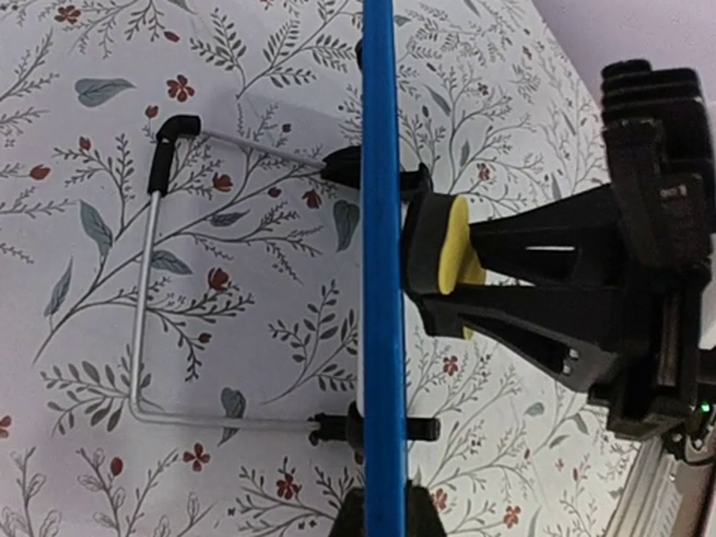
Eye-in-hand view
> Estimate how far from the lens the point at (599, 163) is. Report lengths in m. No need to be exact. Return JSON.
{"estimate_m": 0.53}
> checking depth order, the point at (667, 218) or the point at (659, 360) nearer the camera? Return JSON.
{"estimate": "point at (667, 218)"}
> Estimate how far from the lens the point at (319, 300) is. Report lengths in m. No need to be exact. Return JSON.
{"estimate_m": 0.28}
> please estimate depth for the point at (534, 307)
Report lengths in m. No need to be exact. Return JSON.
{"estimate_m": 0.17}
